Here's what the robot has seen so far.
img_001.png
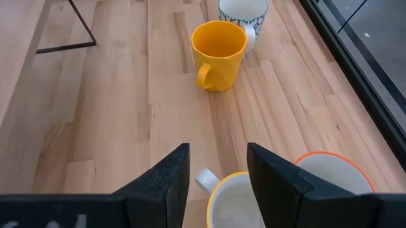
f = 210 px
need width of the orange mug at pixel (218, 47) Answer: around 0.08 m
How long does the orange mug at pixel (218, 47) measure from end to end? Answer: around 0.12 m
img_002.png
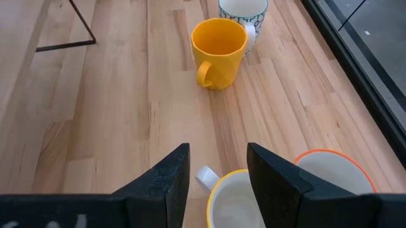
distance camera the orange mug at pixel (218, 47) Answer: around 0.38 m
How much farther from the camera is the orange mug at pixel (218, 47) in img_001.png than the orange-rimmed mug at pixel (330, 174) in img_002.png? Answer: 0.15 m
